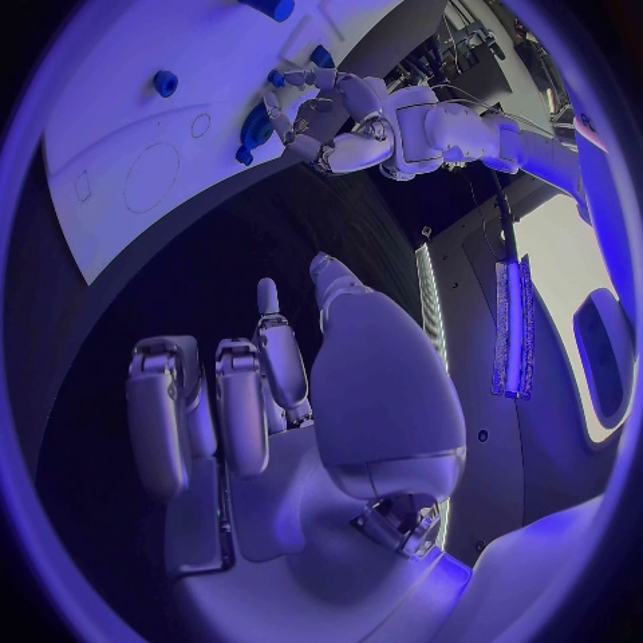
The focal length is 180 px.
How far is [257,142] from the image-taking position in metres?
0.208

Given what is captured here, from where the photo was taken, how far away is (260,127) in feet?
0.619

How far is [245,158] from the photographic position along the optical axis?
0.724ft
